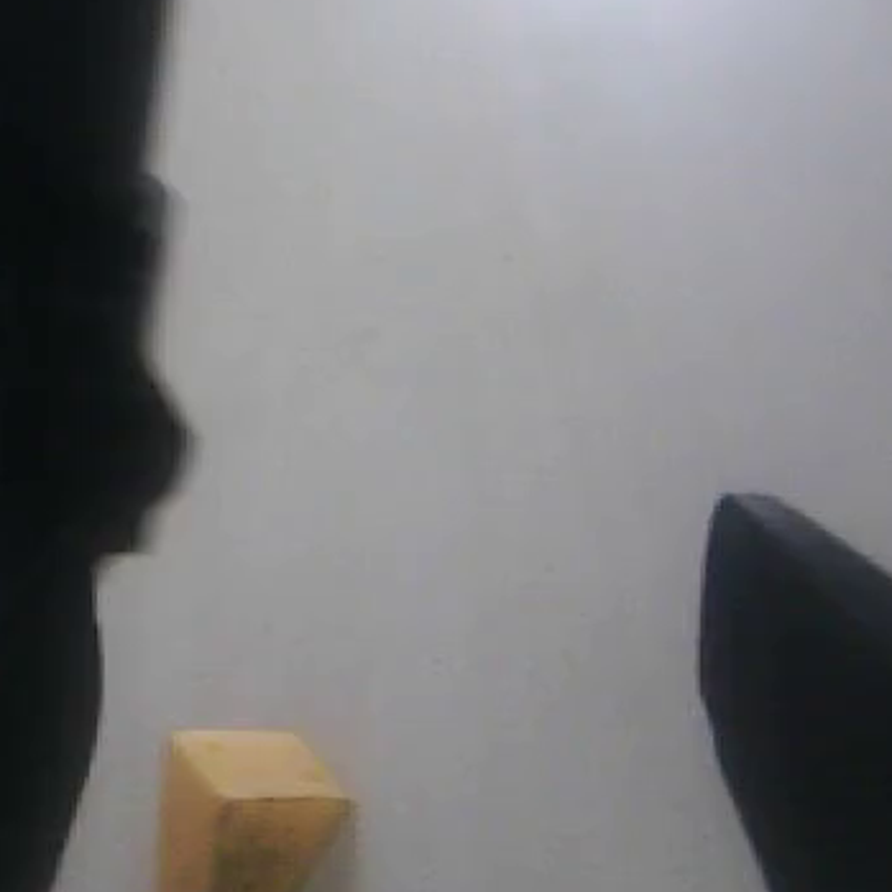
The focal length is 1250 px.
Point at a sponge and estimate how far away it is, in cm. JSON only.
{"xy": [236, 839], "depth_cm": 34.3}
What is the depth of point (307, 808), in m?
0.360
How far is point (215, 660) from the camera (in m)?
0.432
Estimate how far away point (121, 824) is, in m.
0.414
